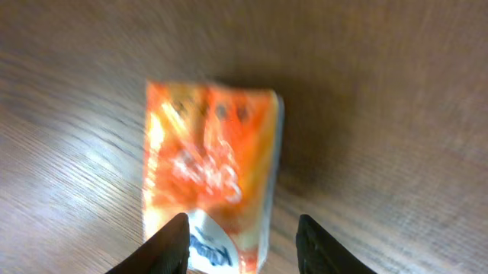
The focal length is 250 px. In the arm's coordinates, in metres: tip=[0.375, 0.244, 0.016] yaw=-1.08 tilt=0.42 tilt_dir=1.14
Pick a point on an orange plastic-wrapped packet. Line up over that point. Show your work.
Orange plastic-wrapped packet: at (214, 122)
Going straight down, the gripper lands at: (241, 226)
Error right in the image ≈ -0.008 m
Error up in the image ≈ 0.040 m
Image right, in the arm's axes = (cos(yaw), sin(yaw)) = (cos(-1.08), sin(-1.08)) = (0.471, -0.882)
Image up, in the arm's axes = (-sin(yaw), cos(yaw)) = (0.882, 0.471)
Move = error right * image right + error up * image up = -0.008 * (0.471, -0.882) + 0.040 * (0.882, 0.471) = (0.032, 0.026) m
New position = tip + move = (0.375, 0.244) + (0.032, 0.026) = (0.407, 0.270) m
Distance to move = sqrt(0.032^2 + 0.026^2) = 0.041 m
Lined up to begin with (within 0.02 m)? 0.041 >= 0.02, so no
